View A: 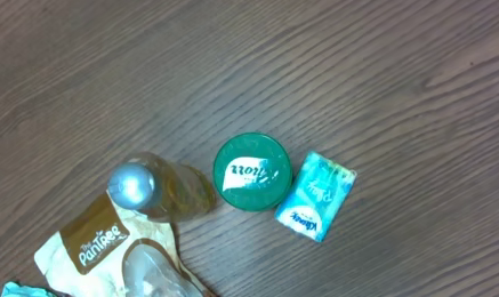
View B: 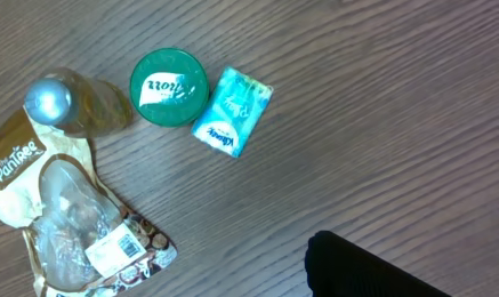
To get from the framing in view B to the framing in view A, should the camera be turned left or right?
Left.
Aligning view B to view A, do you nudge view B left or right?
Right.
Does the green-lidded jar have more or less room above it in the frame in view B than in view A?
Less.
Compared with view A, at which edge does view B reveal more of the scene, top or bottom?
Bottom.
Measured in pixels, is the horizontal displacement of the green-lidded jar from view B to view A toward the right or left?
Right.
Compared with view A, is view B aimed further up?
No.
